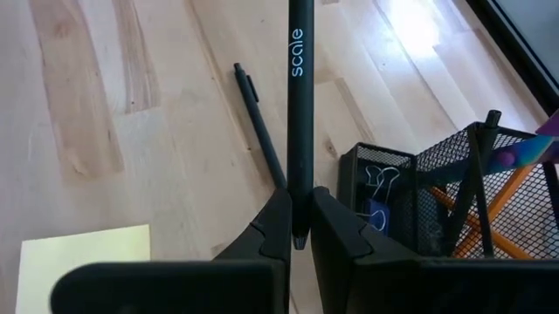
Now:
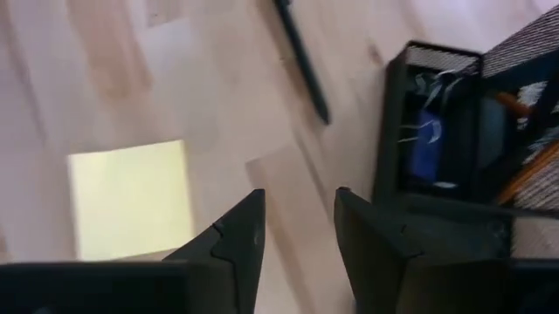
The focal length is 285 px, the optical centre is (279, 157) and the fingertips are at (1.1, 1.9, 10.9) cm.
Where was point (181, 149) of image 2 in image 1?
[147, 232]
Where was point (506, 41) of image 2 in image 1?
[430, 149]
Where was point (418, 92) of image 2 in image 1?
[367, 182]
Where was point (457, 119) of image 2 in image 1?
[399, 207]
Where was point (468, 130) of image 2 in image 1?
[409, 217]
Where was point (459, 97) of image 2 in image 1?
[400, 187]
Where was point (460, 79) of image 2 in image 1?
[400, 174]
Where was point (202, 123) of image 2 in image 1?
[169, 207]
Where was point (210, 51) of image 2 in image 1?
[183, 139]
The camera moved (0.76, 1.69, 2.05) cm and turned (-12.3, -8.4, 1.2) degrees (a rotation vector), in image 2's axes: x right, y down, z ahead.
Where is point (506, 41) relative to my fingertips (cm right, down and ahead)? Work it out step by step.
Match in image 1: (430, 149)
Lens distortion: small
Corrected for the turn = (430, 149) rotated by (12.3, 8.4, -1.2) degrees = (494, 78)
Parallax in y = 78 - 41 = 37 px
Pixels from centre = 78 - 157 = -79 px
Depth = (focal length × move down - pixels from centre × move ahead) / parallax = (285 × 1.69 - (-79) × 2.05) / 37 = (481.65 - (-161.95)) / 37 = 643.6 / 37 = 17.4 cm
Right of the camera ≈ 14.1 cm
Down from the camera ≈ -7.2 cm
From the fingertips = (right, down, depth) - fingertips = (14.1, -7.2, 17.4) - (1.1, 1.9, 10.9) = (13.0, -9.1, 6.5) cm
Would the fingertips close on that exact spot? no
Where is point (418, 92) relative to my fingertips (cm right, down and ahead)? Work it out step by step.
Match in image 1: (367, 182)
Lens distortion: small
Corrected for the turn = (367, 182) rotated by (12.3, 8.4, -1.2) degrees = (416, 118)
Parallax in y = 118 - 92 = 26 px
Pixels from centre = 118 - 157 = -39 px
Depth = (focal length × move down - pixels from centre × move ahead) / parallax = (285 × 1.69 - (-39) × 2.05) / 26 = (481.65 - (-79.95)) / 26 = 561.6 / 26 = 21.6 cm
Right of the camera ≈ 10.7 cm
Down from the camera ≈ -5.0 cm
From the fingertips = (right, down, depth) - fingertips = (10.7, -5.0, 21.6) - (1.1, 1.9, 10.9) = (9.6, -6.9, 10.7) cm
Would the fingertips close on that exact spot? no
